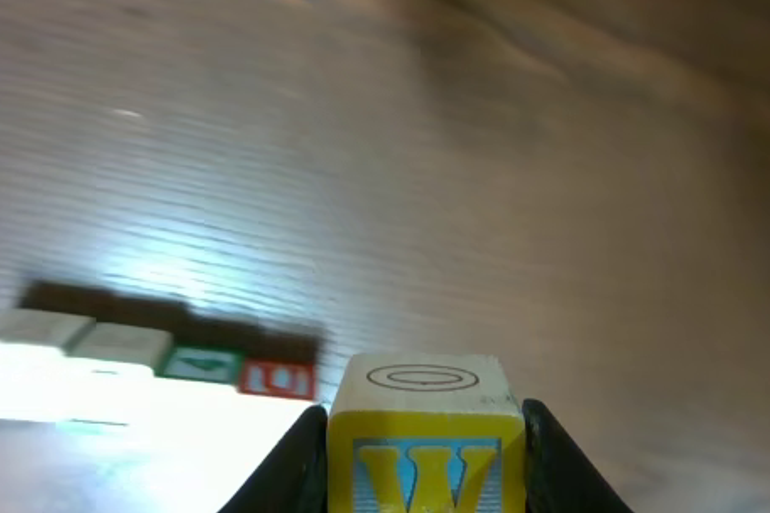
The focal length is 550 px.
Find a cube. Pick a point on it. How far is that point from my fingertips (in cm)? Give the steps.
Where the fingertips would meet: at (414, 451), depth ≈ 9.5 cm
Cube: at (426, 429), depth ≈ 8.0 cm
Ahead = object depth − fingertip depth = 8.0 − 9.5 = -1.5 cm
Right of the fingertips ≈ 0.2 cm
Down from the fingertips ≈ -0.9 cm
Straight-line distance = √(ahead² + right² + down²) = √((-1.5)² + 0.2² + (-0.9)²) = 1.8 cm
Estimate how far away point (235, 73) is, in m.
0.201
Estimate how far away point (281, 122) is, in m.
0.208
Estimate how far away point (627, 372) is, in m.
0.262
